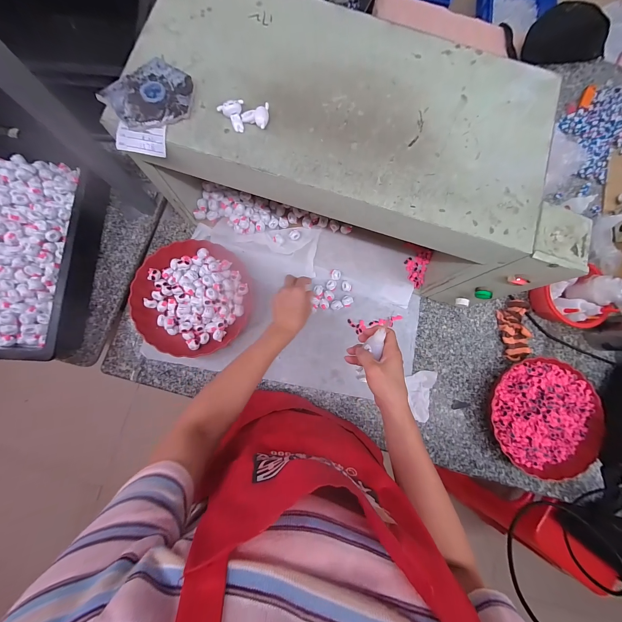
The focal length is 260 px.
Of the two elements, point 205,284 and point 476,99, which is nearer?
point 476,99

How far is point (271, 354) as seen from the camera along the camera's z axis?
43.5 cm

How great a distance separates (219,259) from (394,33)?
49.1cm

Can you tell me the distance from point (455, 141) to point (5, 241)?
2.737 ft

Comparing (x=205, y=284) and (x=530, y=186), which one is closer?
(x=530, y=186)

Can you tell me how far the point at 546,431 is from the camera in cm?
55.8

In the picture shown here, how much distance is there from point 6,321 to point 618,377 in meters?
1.329

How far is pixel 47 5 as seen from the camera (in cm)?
63.8

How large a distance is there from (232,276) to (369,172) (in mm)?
364

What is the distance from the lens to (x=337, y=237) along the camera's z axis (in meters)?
0.622

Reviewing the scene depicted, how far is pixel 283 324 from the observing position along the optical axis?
0.448m

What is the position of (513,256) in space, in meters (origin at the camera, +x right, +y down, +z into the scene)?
(0.280, -0.076, 0.366)

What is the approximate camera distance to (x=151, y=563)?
6.26 inches

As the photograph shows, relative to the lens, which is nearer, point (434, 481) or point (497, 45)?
point (434, 481)

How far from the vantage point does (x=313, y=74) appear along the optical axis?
364mm

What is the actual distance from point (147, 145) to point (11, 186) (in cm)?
47.4

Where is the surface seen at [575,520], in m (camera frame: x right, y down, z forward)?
(0.797, 0.631, 0.802)

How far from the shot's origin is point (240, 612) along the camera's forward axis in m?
0.143

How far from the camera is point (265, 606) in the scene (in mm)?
148

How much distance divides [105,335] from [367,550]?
2.081ft

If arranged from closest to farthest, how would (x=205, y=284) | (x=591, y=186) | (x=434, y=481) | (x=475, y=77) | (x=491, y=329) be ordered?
1. (x=434, y=481)
2. (x=475, y=77)
3. (x=205, y=284)
4. (x=491, y=329)
5. (x=591, y=186)

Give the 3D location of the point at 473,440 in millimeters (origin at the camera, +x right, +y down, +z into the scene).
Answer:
(363, 290, 595)

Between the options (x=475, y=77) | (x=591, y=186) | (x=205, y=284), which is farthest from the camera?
(x=591, y=186)
